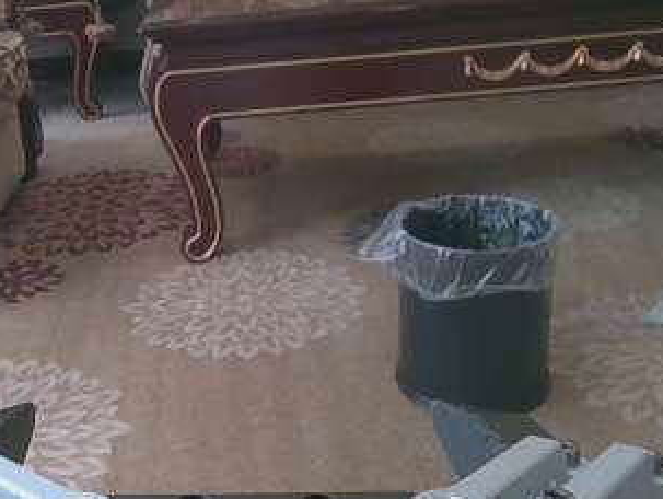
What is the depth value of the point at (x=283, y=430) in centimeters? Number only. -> 126
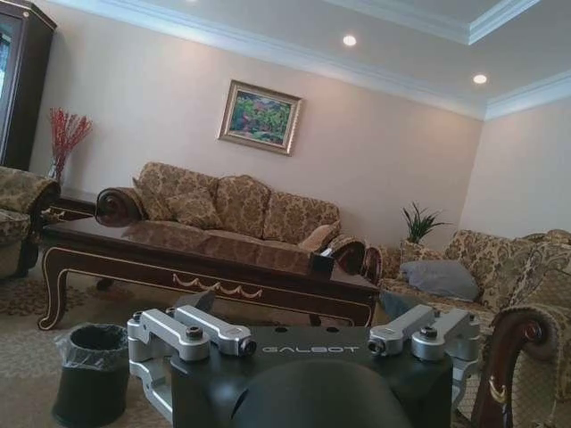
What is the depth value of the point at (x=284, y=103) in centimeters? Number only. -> 381
